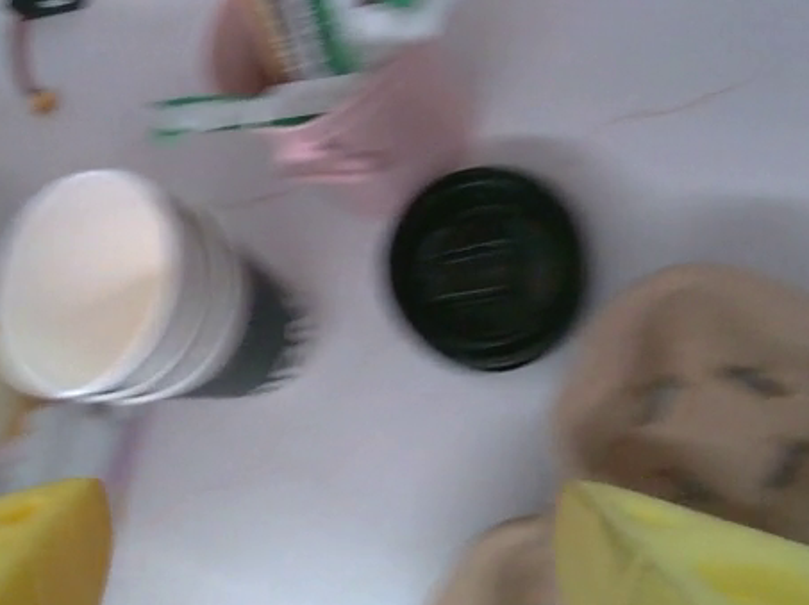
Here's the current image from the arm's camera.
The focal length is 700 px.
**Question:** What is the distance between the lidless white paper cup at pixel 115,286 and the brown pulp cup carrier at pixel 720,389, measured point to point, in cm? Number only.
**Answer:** 24.2

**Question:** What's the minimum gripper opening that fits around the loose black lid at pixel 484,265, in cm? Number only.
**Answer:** 9.0

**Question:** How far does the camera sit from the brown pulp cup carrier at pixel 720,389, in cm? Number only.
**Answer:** 27.3

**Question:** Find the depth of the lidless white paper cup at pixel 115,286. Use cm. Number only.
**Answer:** 27.9

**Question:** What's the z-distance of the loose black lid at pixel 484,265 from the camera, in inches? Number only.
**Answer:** 12.7

